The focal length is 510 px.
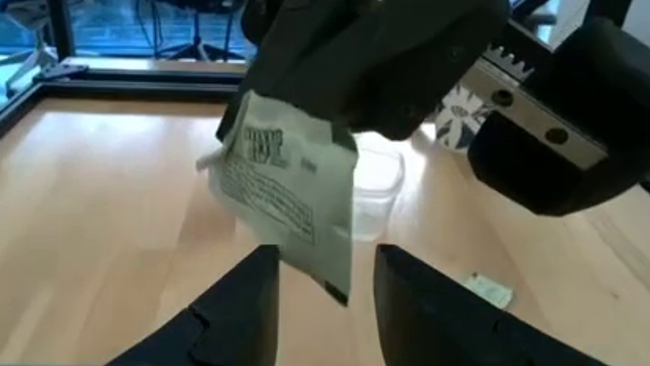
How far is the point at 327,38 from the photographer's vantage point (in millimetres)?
140

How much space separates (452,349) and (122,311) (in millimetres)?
335

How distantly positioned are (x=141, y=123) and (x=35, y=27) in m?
2.638

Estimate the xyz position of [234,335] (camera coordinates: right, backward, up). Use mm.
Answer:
(-12, -65, -20)

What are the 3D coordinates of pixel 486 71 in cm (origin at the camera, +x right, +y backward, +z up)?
(5.0, -16.8, 3.5)

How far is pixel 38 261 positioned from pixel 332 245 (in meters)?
0.374

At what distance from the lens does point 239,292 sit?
7.9 cm

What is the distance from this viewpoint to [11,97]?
61.3cm

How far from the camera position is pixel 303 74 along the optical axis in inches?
5.21

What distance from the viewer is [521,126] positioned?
0.608ft

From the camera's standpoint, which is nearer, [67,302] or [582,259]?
[67,302]

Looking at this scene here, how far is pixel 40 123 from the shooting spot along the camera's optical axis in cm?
60.0

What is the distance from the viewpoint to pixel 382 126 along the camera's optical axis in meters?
0.171

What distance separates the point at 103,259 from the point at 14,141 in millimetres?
263

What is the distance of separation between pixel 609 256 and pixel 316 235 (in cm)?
44.7

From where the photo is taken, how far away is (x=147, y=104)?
0.672 m

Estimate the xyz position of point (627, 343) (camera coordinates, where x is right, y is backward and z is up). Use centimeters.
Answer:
(20.9, -38.2, -11.2)

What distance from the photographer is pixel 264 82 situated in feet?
0.434

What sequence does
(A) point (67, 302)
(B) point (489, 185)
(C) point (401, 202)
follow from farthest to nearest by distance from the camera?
1. (C) point (401, 202)
2. (A) point (67, 302)
3. (B) point (489, 185)

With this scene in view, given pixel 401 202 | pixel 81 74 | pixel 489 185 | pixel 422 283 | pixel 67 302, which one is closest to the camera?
pixel 422 283

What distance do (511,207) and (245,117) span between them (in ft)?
1.516

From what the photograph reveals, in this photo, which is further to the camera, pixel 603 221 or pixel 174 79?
pixel 174 79

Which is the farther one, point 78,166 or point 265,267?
point 78,166
